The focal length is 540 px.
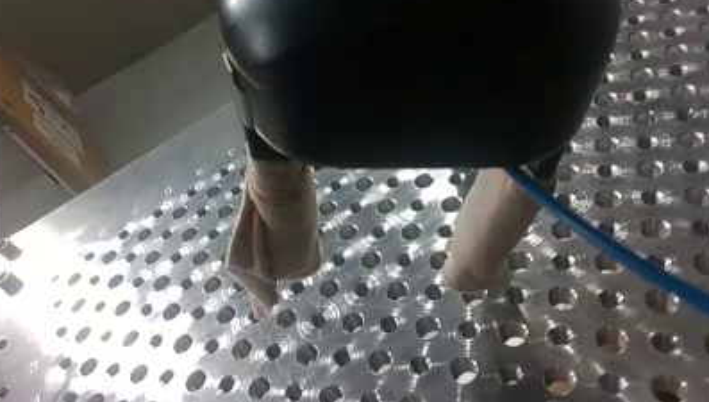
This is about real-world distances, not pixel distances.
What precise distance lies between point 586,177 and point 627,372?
78 millimetres

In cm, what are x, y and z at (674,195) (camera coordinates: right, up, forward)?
(11.0, 0.2, 18.7)

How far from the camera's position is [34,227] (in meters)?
0.314

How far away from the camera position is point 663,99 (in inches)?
8.63

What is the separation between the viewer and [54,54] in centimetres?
203.5

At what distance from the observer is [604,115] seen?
224mm

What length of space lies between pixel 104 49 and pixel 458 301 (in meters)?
2.267

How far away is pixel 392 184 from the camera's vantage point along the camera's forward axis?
0.239 metres

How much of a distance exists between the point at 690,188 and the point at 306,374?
0.483ft

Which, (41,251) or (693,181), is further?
(41,251)

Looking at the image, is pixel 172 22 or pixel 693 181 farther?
pixel 172 22

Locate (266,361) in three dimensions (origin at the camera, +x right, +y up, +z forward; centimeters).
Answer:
(-3.2, -5.9, 19.6)

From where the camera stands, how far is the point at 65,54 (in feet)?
6.736

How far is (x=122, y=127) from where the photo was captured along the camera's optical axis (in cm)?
181.7

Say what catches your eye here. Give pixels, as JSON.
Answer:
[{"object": "blue cable", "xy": [652, 267]}]

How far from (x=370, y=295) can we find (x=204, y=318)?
0.071 meters

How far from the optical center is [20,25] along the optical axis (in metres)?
1.935

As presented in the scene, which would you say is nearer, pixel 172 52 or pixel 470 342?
pixel 470 342
